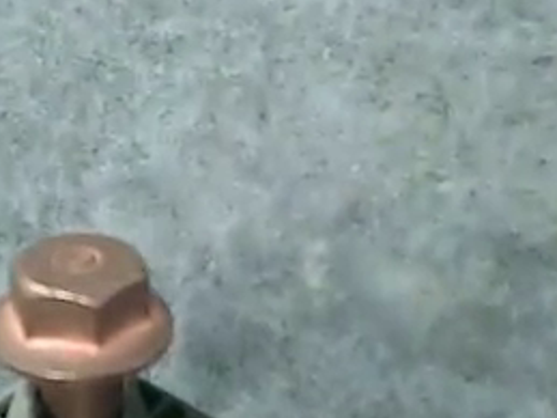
Q1. Estimate depth: the copper bolt seen at (78, 313).
A: 0.244 meters B: 0.106 meters C: 0.160 meters D: 0.069 meters
A1. B

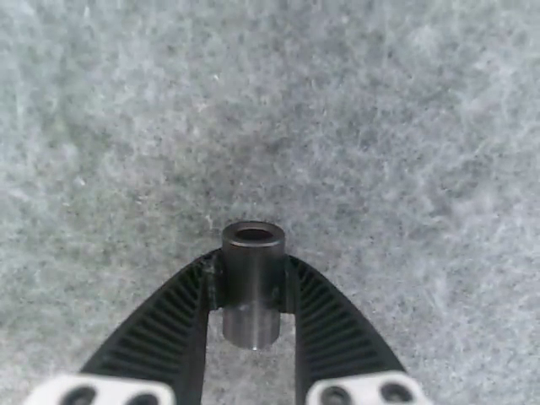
Q2. Estimate depth: pixel (305, 310).
A: 0.390 meters B: 0.100 meters C: 0.198 meters D: 0.051 meters
A2. B

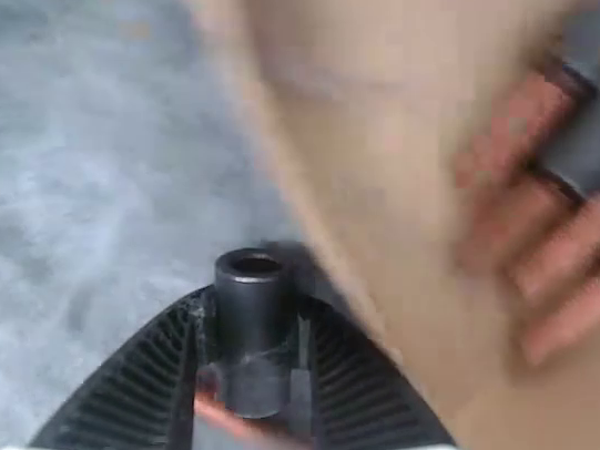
Q3. Estimate depth: the black sleeve seen at (252, 346).
A: 0.112 meters B: 0.168 meters C: 0.378 meters D: 0.252 meters
A3. A

